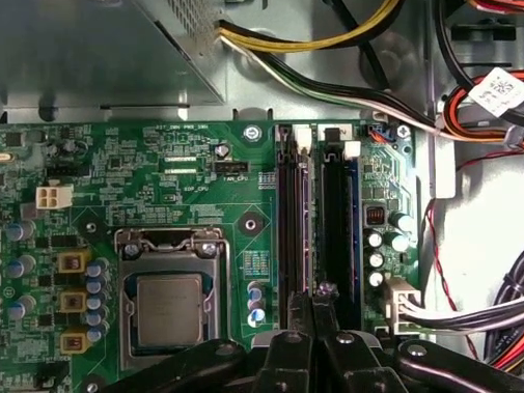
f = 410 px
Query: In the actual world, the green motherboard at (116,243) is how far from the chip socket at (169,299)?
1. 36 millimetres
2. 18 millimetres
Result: 1. 36 millimetres
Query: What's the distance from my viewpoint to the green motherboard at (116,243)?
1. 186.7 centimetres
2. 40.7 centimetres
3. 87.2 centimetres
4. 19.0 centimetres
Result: 4. 19.0 centimetres
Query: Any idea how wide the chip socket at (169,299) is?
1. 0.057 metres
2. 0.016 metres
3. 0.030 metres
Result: 3. 0.030 metres
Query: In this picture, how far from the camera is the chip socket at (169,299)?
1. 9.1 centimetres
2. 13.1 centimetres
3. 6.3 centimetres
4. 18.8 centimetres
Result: 4. 18.8 centimetres
